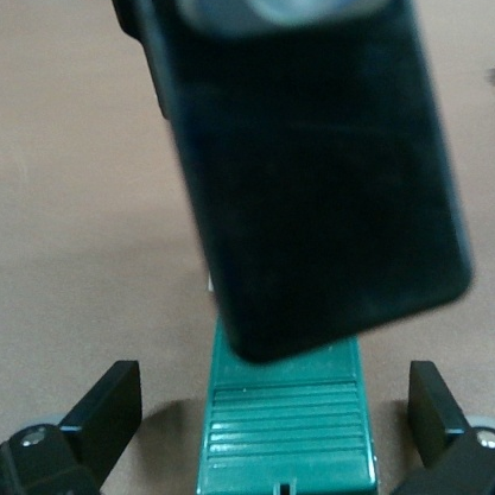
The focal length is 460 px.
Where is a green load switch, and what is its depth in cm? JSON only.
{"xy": [287, 423], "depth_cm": 11.5}
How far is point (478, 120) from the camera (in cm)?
27.8
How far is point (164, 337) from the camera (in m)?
0.176
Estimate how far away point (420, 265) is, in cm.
9.8
